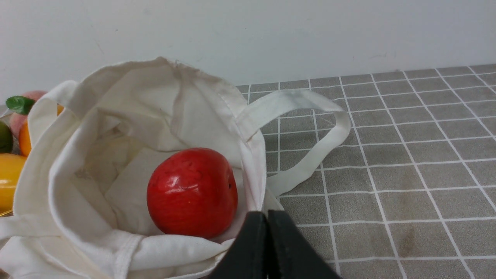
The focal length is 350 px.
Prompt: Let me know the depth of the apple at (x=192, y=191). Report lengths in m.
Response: 0.284

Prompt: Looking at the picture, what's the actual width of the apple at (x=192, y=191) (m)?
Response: 0.079

